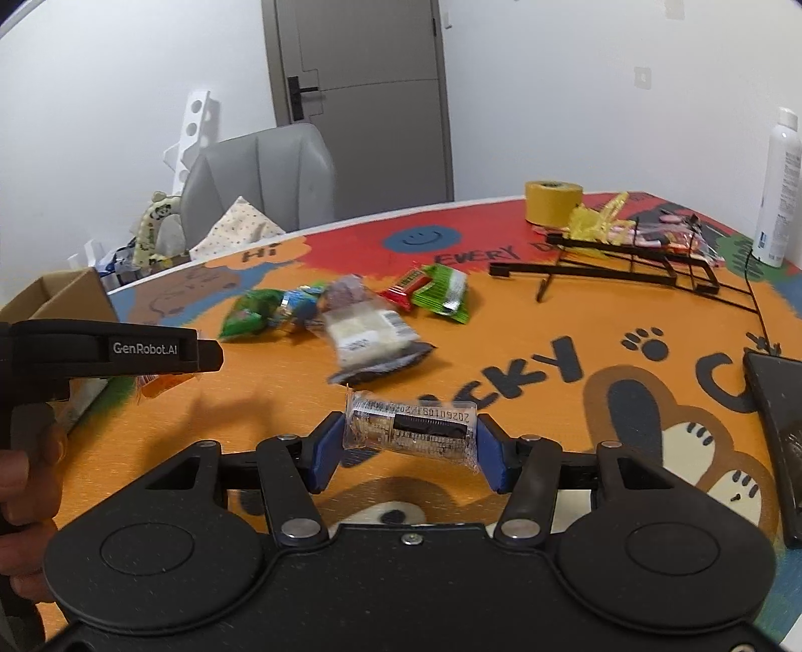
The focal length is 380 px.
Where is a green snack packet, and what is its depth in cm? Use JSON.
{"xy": [444, 295], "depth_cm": 28.8}
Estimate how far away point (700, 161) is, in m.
0.509
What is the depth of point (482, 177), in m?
1.563
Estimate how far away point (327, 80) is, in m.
1.495
